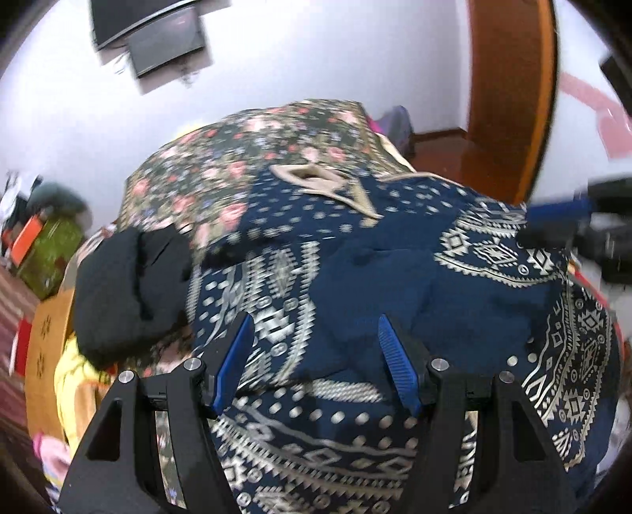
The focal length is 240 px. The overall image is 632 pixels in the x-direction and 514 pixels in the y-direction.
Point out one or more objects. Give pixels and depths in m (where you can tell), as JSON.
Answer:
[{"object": "dark screen", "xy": [166, 40]}, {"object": "wooden door", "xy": [510, 91]}, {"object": "navy patterned garment", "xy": [395, 277], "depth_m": 0.218}, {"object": "folded black garment", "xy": [126, 285], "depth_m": 0.284}]

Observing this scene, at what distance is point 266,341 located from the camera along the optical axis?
0.22 meters

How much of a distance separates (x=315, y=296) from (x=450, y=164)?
165.7 cm

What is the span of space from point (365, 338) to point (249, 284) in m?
0.14

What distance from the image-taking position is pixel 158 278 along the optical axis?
32.8 cm

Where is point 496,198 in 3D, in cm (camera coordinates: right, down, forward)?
(109.6, -34.8, 114.6)

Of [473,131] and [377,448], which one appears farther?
[473,131]

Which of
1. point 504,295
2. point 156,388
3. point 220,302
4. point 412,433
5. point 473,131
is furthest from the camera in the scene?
point 473,131

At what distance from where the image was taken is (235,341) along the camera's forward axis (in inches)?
3.52

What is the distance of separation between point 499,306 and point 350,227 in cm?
18.1

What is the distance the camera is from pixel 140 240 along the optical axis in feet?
1.28

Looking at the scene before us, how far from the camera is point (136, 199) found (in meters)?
0.45

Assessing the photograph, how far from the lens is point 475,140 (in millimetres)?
1602

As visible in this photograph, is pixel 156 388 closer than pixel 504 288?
Yes

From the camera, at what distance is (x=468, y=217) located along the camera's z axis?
0.789 feet

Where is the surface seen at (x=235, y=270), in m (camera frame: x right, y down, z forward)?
(-0.094, 0.017, 0.271)

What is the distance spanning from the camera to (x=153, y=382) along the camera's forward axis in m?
0.06

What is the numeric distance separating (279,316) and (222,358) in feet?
0.51
